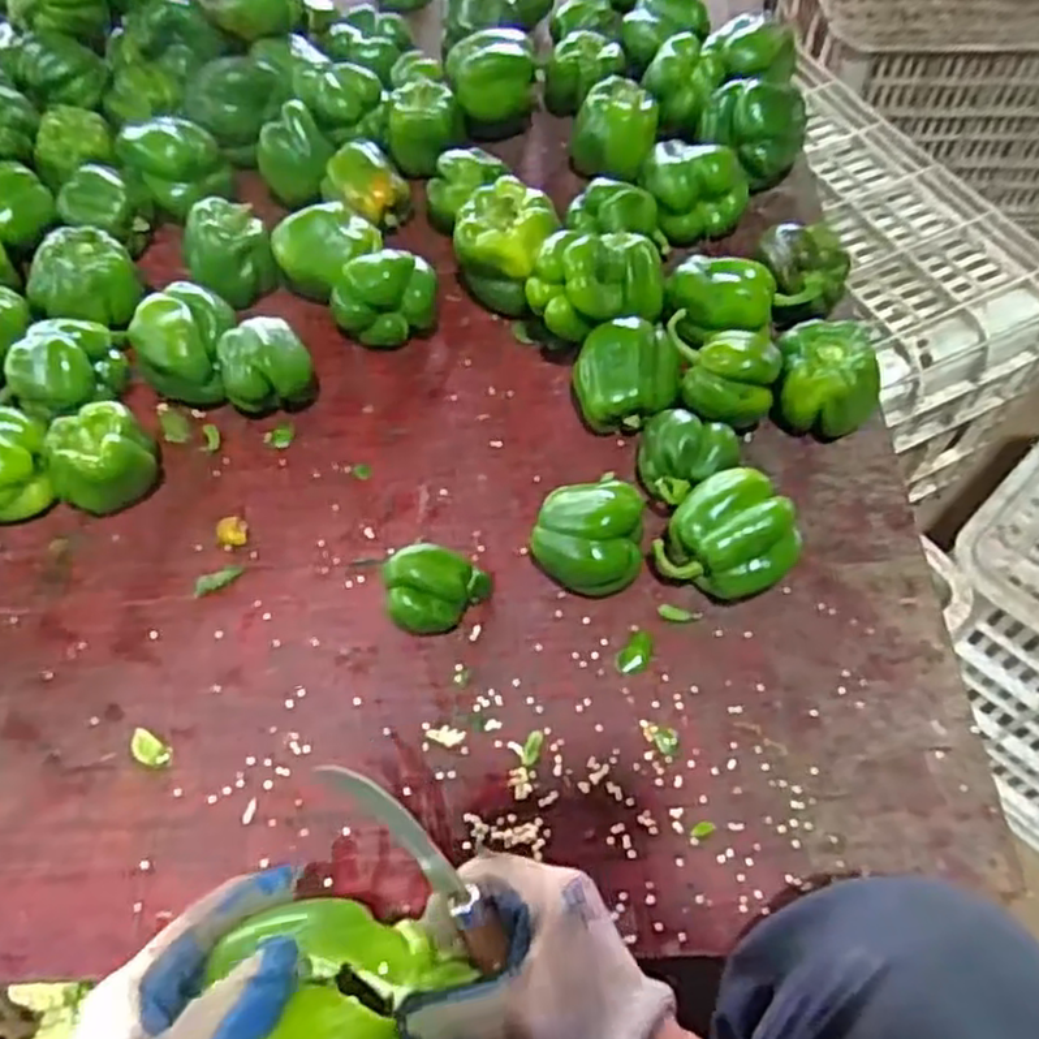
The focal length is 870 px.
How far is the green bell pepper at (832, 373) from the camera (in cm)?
66.9
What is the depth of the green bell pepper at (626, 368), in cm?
66.9
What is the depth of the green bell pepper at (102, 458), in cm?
62.8
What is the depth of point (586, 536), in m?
0.567
